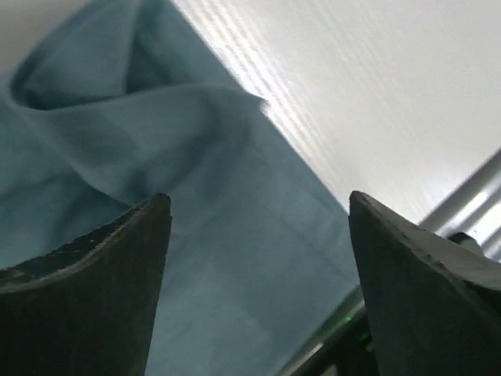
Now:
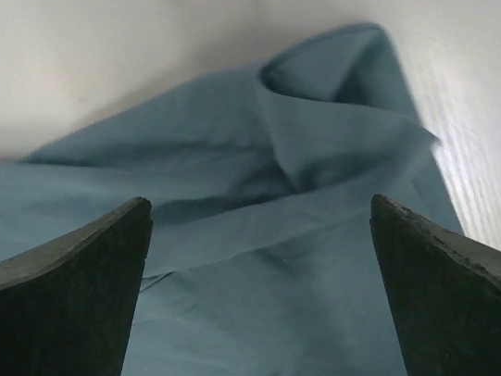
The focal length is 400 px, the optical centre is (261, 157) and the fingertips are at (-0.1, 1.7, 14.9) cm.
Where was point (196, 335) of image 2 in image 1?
out of view
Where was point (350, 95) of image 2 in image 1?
[145, 71]
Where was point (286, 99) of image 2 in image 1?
[63, 112]
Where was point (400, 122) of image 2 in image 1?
[218, 93]
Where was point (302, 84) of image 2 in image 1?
[77, 83]
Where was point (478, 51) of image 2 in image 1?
out of view
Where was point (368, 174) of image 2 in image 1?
[204, 162]
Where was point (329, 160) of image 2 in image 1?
[154, 162]
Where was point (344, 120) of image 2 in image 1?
[151, 112]
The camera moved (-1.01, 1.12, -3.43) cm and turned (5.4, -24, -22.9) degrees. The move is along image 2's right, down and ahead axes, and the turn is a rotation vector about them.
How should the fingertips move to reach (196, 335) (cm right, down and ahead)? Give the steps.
Same point in image 1: out of view, so can't triangulate
Estimated depth ≈ 27.0 cm
Right of the camera = (x − centre x) × depth ÷ focal length = (196 − 261) × 27.0 ÷ 400 = -4.4 cm
Down from the camera = (y − centre y) × depth ÷ focal length = (335 − 157) × 27.0 ÷ 400 = 12.0 cm
From the fingertips = (right, down, depth) − fingertips = (-4.4, 12.0, 27.0) − (-0.1, 1.7, 14.9) = (-4.3, 10.3, 12.1) cm
Is that point where the fingertips would close? no
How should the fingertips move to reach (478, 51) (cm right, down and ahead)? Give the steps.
Same point in image 1: out of view, so can't triangulate
Estimated depth ≈ 20.4 cm
Right of the camera ≈ 11.2 cm
Down from the camera ≈ -5.5 cm
From the fingertips = (right, down, depth) − fingertips = (11.2, -5.5, 20.4) − (-0.1, 1.7, 14.9) = (11.3, -7.2, 5.5) cm
Is that point where the fingertips would close? no
